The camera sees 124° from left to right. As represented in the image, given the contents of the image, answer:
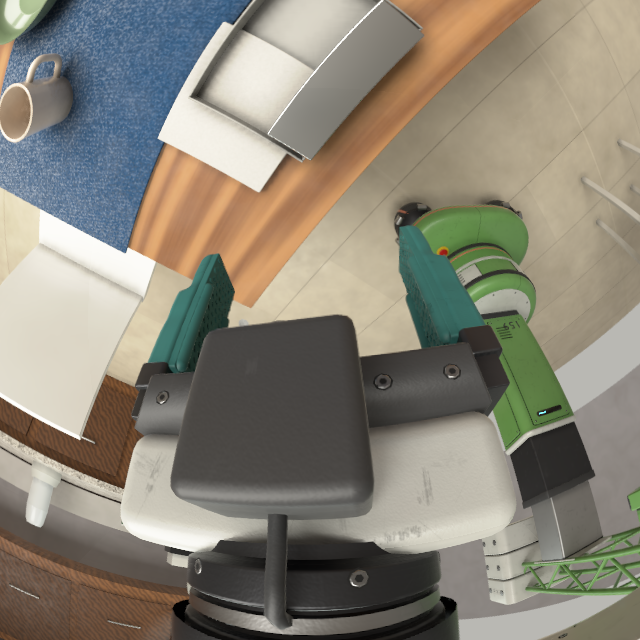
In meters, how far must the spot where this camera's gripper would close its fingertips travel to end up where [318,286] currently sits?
1.28

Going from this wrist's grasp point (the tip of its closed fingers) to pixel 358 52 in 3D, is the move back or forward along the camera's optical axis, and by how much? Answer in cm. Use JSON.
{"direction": "forward", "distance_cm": 5.3}

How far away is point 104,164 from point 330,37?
34.1 centimetres

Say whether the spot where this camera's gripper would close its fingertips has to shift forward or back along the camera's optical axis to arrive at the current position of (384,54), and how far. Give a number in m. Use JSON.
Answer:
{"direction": "forward", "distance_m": 0.054}

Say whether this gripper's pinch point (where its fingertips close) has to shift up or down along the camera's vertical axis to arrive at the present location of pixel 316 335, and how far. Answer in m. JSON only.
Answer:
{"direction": "down", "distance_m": 0.035}

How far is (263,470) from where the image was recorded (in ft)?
0.12

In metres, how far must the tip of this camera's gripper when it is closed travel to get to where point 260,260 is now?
0.31

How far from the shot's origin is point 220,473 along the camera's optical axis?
37 mm

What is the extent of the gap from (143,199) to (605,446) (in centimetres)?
510.5

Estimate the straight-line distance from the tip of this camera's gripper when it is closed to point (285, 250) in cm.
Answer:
29.3

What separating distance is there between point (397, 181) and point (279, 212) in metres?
0.85

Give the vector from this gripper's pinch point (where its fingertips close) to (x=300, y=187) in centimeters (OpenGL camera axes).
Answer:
(-2.1, 14.4, -21.0)

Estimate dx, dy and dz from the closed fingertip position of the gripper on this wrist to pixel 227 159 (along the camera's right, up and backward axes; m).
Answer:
(-0.111, 0.168, -0.164)

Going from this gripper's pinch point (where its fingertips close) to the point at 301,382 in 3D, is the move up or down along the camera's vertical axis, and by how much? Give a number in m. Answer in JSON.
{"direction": "down", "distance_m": 0.042}

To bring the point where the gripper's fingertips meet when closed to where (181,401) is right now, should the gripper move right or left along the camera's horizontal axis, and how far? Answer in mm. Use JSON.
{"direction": "left", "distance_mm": 33}

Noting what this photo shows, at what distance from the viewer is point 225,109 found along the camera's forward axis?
0.895ft

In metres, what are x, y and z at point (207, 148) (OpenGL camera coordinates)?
(-0.140, 0.213, -0.306)

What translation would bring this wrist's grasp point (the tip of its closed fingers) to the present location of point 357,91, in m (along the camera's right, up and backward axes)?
(0.044, 0.206, -0.087)

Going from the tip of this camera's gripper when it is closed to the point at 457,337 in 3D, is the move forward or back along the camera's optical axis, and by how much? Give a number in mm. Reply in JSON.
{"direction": "back", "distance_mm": 67}

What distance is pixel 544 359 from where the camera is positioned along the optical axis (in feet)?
2.32
